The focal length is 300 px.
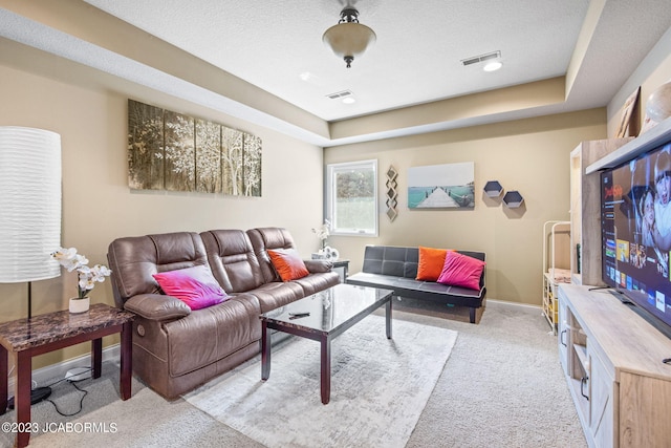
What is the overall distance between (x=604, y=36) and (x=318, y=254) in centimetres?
380

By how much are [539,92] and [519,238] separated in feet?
5.60

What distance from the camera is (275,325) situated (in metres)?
2.22

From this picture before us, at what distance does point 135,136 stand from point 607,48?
3846mm

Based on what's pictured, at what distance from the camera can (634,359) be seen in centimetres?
117

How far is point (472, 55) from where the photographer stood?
2795 mm

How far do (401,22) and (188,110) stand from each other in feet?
7.51

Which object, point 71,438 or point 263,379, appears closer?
point 71,438

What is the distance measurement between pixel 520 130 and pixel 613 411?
137 inches

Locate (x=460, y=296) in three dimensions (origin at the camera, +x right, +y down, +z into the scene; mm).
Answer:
(1396, 806, 3350)

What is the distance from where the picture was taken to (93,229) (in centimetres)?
251

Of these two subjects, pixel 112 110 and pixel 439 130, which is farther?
pixel 439 130

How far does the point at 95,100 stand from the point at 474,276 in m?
4.17

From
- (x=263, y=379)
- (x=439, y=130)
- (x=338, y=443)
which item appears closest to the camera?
(x=338, y=443)

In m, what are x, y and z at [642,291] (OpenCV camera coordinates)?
(1.59, 0.35, 1.56)

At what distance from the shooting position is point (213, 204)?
3486 millimetres

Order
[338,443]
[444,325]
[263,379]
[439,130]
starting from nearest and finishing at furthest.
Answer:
[338,443] < [263,379] < [444,325] < [439,130]

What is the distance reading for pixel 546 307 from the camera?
3412 mm

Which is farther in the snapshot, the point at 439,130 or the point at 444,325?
the point at 439,130

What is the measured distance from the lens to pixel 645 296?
1.52 m

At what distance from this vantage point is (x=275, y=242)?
3.85 m

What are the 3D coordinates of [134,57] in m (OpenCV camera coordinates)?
(-1.59, -1.32, 2.38)

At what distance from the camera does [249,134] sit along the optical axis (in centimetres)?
386
